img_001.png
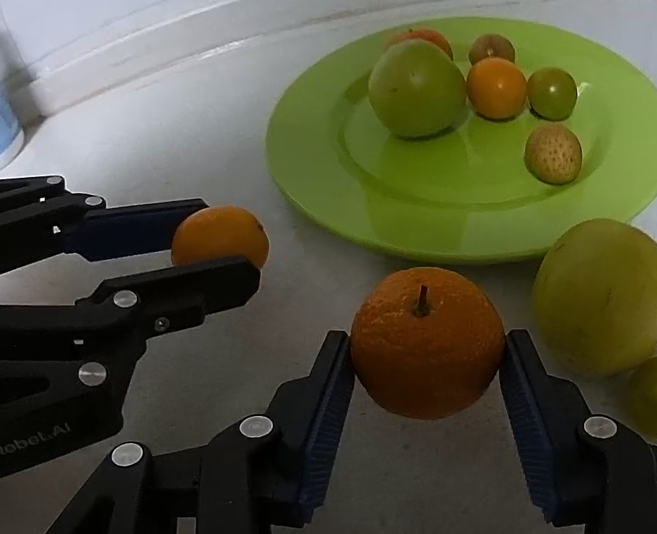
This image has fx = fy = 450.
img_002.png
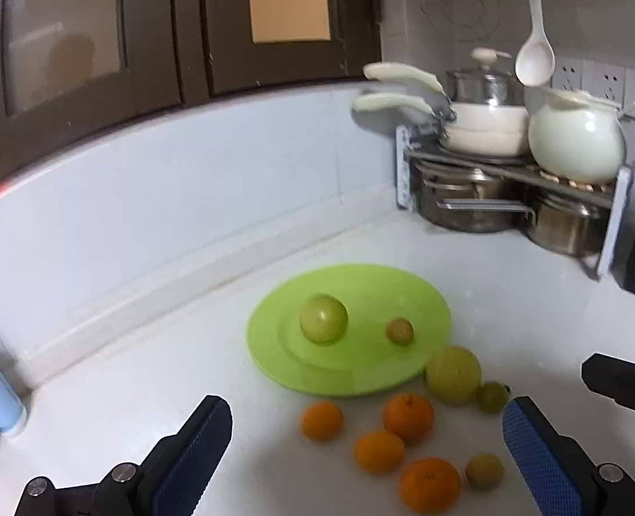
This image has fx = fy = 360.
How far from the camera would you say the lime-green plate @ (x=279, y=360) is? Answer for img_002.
33.7 centimetres
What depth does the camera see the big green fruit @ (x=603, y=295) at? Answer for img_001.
10.7 centimetres
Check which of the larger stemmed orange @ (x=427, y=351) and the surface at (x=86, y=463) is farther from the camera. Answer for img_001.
The surface at (x=86, y=463)
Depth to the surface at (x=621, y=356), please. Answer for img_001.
10.8 centimetres
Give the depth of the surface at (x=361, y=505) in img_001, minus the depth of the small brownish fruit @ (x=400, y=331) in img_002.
-20.7 centimetres
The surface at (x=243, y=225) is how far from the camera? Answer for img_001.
14.9 centimetres
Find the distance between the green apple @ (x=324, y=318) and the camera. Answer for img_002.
34.4 centimetres
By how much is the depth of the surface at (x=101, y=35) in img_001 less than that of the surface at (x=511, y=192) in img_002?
14.8 centimetres
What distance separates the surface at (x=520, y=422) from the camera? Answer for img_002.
8.4 centimetres
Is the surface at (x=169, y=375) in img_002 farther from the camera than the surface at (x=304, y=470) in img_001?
Yes
